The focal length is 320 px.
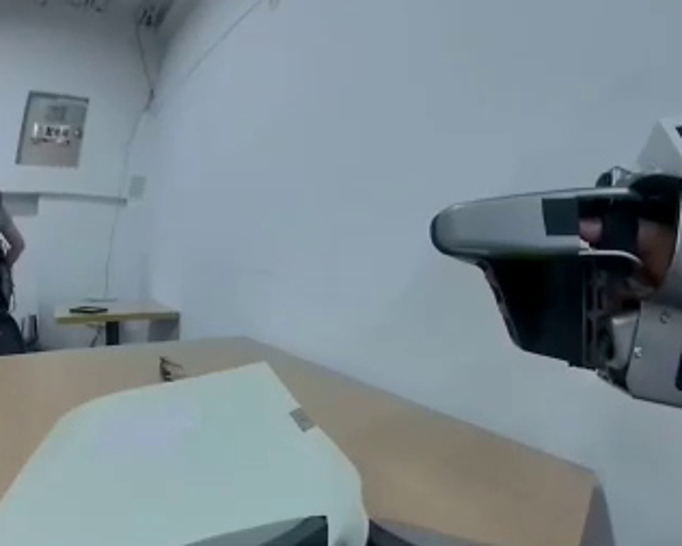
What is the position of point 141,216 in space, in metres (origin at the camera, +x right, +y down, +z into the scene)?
(-1.540, -0.497, 2.388)

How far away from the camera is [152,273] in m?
2.07

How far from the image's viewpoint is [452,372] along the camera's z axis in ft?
1.90

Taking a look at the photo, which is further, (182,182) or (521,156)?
(182,182)

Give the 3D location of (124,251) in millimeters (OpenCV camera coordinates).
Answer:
(-1760, -249, 2449)

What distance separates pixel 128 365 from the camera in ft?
2.13

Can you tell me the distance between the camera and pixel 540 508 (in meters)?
0.28

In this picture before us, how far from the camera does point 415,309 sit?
25.83 inches

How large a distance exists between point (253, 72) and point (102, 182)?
6.055ft

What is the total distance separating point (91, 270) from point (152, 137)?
3.729 ft

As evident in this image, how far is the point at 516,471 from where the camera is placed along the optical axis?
0.37 metres

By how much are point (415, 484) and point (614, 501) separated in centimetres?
34.9

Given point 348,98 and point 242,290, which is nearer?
point 348,98

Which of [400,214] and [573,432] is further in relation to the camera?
[400,214]

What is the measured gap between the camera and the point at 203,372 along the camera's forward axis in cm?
66.6

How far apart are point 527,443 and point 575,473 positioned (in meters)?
0.10

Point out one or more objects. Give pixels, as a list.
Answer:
- white wall (512, 46)
- sheet (156, 478)

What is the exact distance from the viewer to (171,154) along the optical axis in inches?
75.30
